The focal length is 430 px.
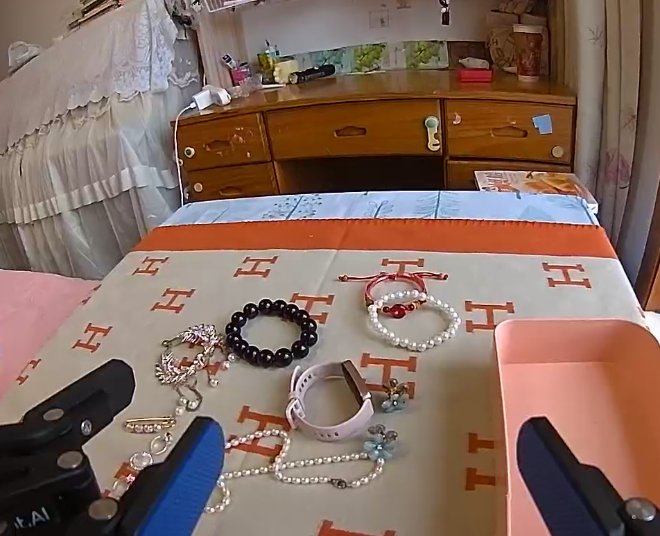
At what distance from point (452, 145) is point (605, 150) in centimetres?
40.1

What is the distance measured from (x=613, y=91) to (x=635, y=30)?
0.173m

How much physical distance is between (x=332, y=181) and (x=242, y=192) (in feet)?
0.953

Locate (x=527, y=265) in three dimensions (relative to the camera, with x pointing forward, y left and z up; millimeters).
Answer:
(415, -208, 6)

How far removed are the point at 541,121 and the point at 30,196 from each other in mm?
1911

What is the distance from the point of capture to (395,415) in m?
0.290

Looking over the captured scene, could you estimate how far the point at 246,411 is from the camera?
31.6cm

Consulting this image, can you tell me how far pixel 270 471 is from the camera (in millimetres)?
266

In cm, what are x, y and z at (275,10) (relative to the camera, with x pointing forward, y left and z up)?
(144.7, 23.5, 101.8)

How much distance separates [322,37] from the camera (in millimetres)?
1468

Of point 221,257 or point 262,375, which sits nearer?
point 262,375

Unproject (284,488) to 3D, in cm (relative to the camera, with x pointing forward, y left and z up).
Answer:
(25.3, 3.3, -14.5)

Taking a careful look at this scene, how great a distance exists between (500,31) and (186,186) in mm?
1158

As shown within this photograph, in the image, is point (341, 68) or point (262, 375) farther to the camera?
point (341, 68)

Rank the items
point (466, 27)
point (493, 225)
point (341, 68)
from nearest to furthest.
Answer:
point (493, 225) < point (466, 27) < point (341, 68)

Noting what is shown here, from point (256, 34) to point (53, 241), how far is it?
1.209m

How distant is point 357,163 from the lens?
1.198m

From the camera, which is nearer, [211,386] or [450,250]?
[211,386]

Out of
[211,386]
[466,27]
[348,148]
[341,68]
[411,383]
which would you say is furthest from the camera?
[341,68]

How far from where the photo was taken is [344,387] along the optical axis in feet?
1.053

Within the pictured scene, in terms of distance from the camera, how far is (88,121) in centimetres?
130.8

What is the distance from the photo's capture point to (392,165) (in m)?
1.149

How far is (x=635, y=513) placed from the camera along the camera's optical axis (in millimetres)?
58
